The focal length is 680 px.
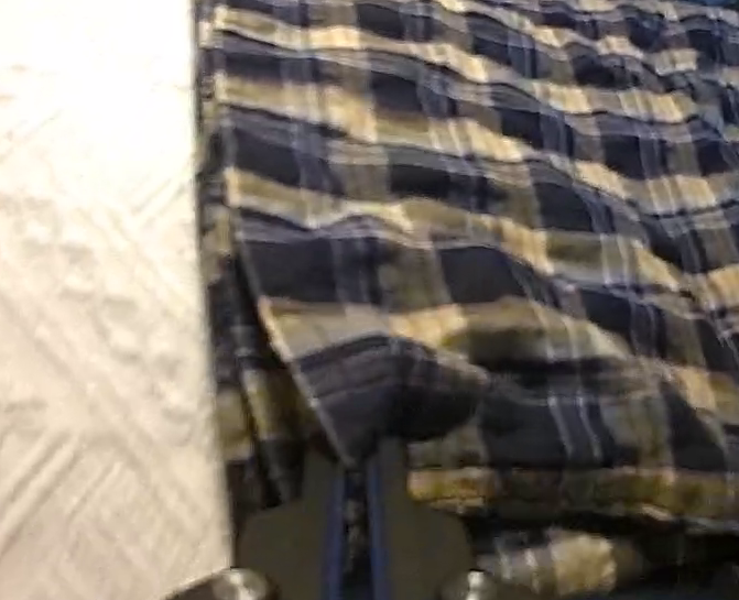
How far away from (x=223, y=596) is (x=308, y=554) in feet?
0.055

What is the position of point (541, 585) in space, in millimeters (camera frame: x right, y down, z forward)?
(40, 65, 142)

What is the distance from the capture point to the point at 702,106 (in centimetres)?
30.2

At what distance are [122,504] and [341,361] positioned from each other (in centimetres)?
5.6

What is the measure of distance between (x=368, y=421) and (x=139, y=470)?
4.9 cm

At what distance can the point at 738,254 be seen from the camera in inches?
9.71

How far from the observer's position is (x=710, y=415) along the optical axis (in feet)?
0.584

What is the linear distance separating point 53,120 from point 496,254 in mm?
132

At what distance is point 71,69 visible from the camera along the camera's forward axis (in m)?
0.187

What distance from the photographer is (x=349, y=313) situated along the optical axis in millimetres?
157

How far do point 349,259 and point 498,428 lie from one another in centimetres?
5.5

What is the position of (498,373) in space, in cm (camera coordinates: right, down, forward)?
(3.1, 1.8, 16.1)

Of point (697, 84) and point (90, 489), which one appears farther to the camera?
point (697, 84)

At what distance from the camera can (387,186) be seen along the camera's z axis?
195 millimetres

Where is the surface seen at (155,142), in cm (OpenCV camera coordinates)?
(-6.1, -4.5, 18.4)

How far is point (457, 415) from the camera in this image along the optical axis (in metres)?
0.148

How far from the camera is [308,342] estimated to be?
0.485 ft

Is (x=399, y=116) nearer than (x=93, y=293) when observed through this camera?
No

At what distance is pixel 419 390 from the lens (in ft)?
0.476

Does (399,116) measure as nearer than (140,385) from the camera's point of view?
No

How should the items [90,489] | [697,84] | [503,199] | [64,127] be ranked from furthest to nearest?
[697,84] → [503,199] → [64,127] → [90,489]

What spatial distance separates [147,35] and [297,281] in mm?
115

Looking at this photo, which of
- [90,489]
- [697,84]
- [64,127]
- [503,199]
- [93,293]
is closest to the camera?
[90,489]
